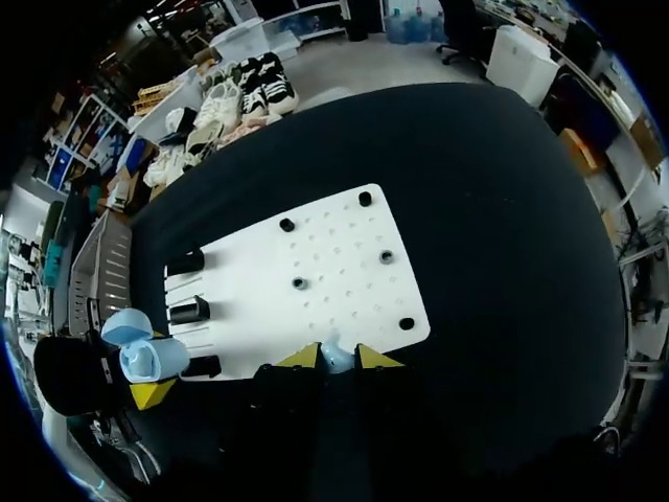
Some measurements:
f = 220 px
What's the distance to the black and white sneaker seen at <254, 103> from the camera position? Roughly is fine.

57 centimetres

